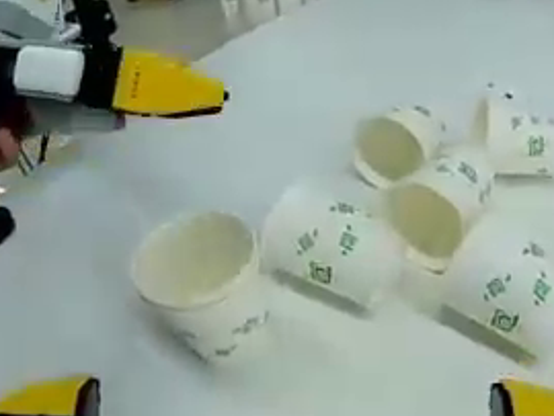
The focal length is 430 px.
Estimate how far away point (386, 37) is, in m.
0.670
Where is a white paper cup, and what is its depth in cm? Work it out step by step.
Pixel: (323, 240)
Edges: (269, 216), (398, 271)
Apparent size = √((398 - 269)² + (271 - 216)²) = 140 px
Physical size ≈ 9.2 cm
Depth = focal length · physical size / apparent size = 430 · 9.2 / 140 = 28.3 cm
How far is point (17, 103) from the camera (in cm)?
18.8
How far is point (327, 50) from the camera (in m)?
0.659
